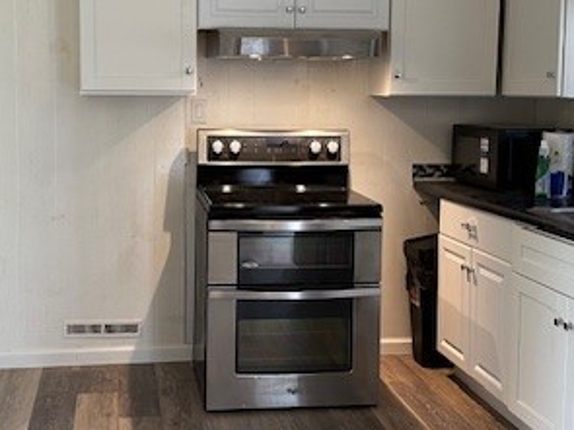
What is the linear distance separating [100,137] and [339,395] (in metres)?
1.60

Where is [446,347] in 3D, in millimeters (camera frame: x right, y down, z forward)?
(730, 603, 3658)

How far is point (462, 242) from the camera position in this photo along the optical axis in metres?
3.42

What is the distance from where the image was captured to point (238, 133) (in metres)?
3.55

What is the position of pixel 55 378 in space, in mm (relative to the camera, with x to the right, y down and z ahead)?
(-1076, 752, 3530)

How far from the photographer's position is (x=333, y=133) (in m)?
3.67

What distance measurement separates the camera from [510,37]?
3.50 metres

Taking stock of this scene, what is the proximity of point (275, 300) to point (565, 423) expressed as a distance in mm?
1152

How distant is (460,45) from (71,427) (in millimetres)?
2361

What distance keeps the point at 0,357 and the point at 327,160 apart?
1821 millimetres

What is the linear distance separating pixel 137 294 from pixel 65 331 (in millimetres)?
386

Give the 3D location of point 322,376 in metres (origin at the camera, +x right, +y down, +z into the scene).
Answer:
(0.14, 0.67, 3.30)

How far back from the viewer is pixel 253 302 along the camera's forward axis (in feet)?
10.5

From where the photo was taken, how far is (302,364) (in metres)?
3.30

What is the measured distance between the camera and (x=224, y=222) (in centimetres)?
313

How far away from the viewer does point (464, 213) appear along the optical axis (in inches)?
134

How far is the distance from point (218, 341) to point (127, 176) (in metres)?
0.96

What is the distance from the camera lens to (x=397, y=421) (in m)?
3.24
